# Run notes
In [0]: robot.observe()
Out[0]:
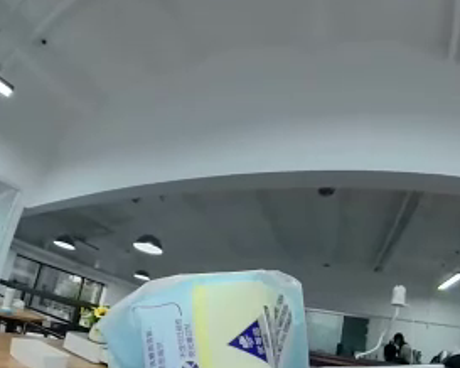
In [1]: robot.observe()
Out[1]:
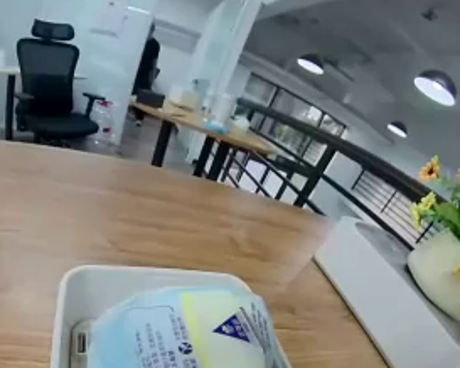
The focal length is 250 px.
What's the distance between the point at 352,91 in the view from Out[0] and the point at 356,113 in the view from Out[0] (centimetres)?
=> 27 centimetres
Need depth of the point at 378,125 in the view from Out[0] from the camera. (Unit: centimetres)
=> 188 centimetres
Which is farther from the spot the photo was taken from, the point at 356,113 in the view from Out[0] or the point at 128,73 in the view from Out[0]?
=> The point at 128,73 in the view from Out[0]
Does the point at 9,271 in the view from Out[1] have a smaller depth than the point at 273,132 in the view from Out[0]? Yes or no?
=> Yes
